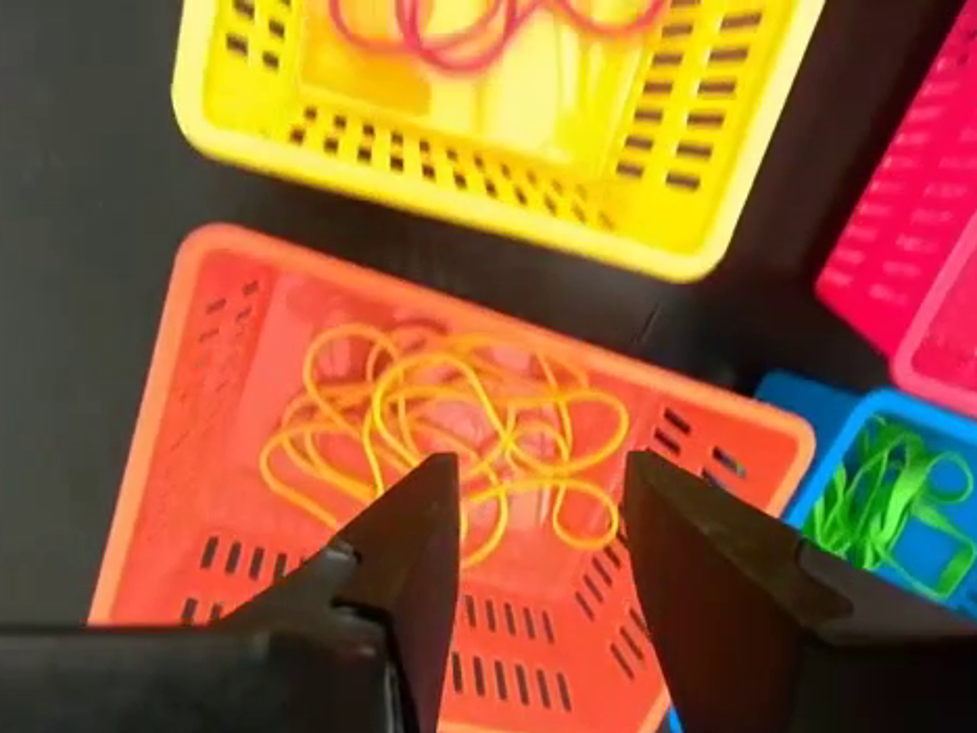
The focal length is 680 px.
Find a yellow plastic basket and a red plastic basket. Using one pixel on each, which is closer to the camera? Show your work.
Yellow plastic basket: pixel (587, 149), depth ≈ 18.5 cm
Red plastic basket: pixel (556, 686), depth ≈ 20.6 cm
Comparison: 18.5 < 20.6
Closer to the camera: yellow plastic basket
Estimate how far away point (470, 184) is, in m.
0.147
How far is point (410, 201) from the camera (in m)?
0.133
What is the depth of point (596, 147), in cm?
18.5
